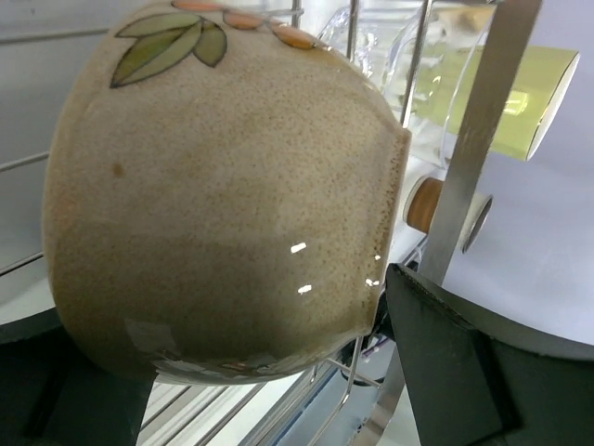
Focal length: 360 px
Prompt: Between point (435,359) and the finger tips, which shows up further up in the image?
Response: the finger tips

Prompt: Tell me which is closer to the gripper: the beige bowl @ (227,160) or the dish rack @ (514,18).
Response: the beige bowl

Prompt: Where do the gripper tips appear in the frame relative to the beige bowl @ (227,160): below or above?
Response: below

